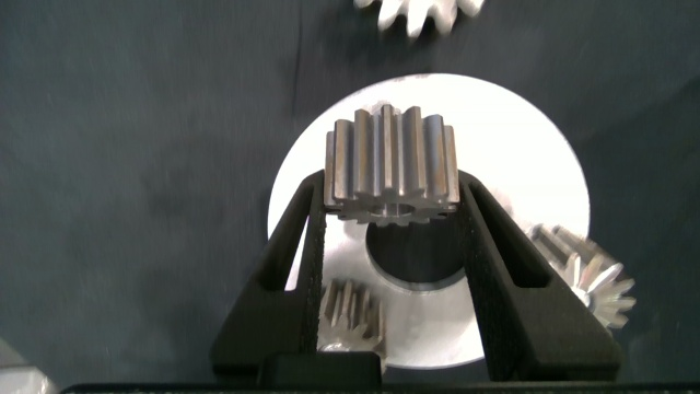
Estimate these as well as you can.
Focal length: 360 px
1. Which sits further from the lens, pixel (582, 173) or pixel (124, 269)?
pixel (124, 269)
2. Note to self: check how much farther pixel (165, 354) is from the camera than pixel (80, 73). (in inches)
1.7
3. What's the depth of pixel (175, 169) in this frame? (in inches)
6.3
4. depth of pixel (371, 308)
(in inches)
6.4
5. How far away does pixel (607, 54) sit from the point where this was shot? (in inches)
5.2
